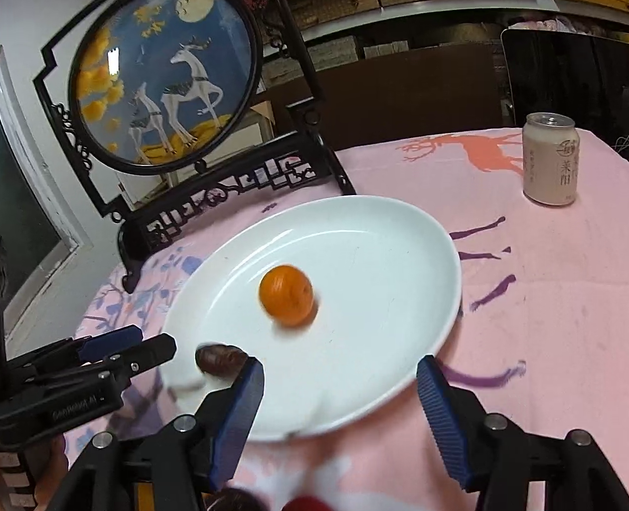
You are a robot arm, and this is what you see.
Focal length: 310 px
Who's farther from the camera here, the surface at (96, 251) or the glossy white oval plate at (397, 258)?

the surface at (96, 251)

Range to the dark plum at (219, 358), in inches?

~8.1 inches

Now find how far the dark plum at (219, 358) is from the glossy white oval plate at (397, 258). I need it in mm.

~166 millimeters

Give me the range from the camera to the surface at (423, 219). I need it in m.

~0.249 meters

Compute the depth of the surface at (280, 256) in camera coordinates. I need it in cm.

~32.6 centimeters

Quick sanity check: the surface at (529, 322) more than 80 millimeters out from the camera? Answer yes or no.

yes

